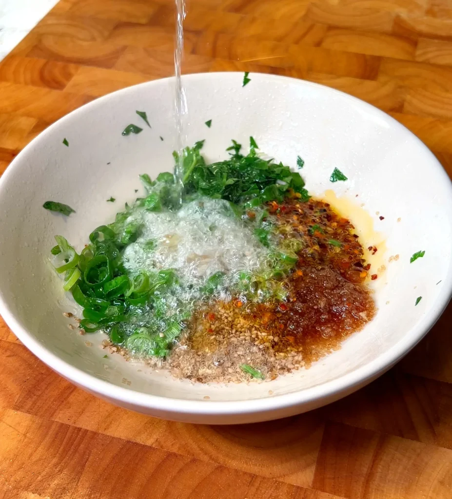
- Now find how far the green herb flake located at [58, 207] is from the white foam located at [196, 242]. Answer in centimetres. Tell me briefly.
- Somewhere around 5.5 cm.
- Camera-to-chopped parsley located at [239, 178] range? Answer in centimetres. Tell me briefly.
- 31.0 cm.
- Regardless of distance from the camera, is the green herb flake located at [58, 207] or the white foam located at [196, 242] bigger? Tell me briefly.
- the white foam
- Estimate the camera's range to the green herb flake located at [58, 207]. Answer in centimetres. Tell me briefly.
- That's 29.0 cm.
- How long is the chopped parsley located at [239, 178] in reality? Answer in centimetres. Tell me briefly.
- Roughly 6.7 cm.
